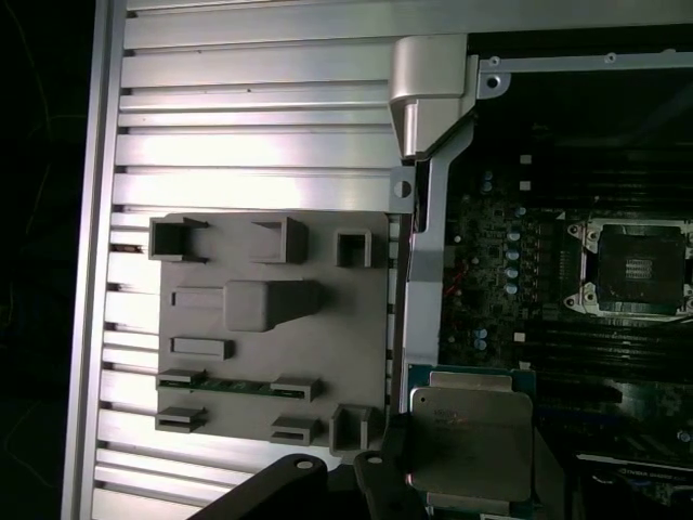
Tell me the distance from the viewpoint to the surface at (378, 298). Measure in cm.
Looks like 34.3 centimeters.
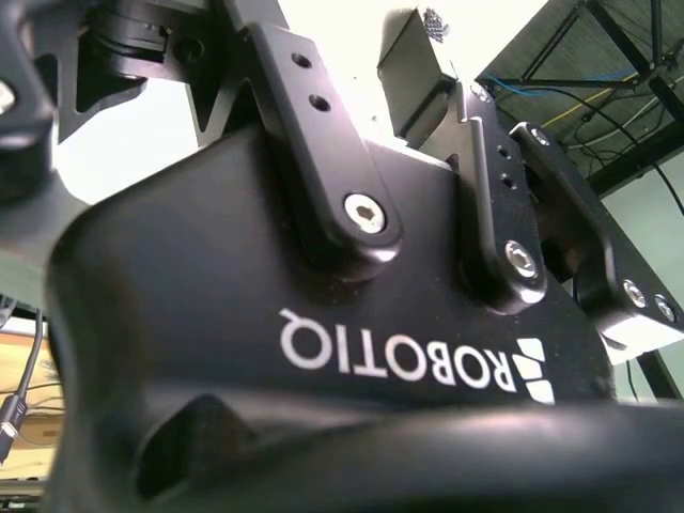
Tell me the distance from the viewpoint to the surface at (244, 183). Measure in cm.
Looks like 7.7 centimeters.
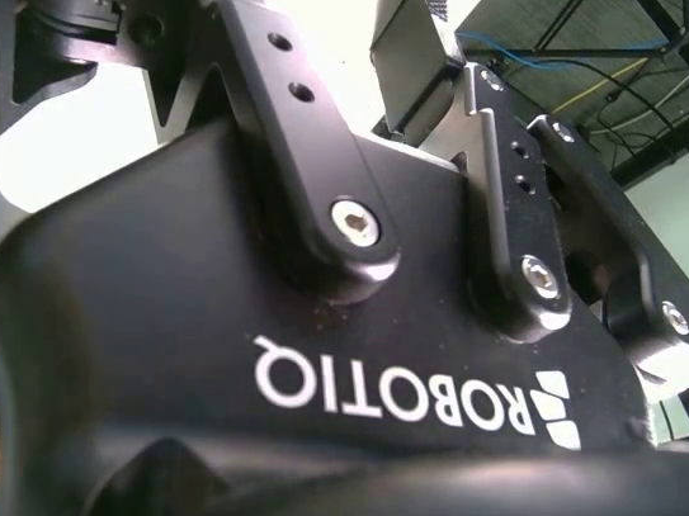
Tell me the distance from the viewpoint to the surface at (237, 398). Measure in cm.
Looks like 6.0 centimeters.
